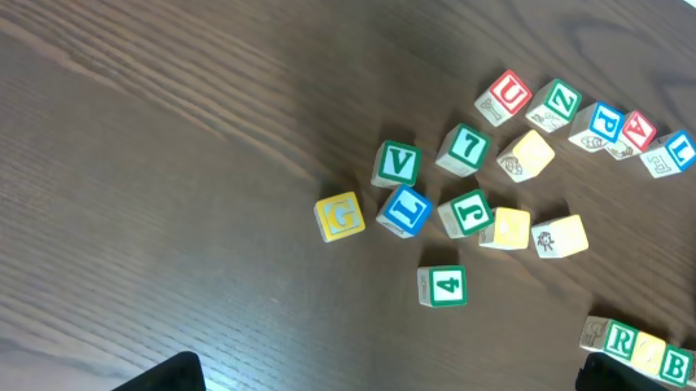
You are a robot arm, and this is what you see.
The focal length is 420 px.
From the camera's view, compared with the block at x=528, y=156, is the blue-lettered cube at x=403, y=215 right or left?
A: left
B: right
A

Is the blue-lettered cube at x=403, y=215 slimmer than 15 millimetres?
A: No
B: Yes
A

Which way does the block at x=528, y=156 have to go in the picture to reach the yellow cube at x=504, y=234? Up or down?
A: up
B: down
B

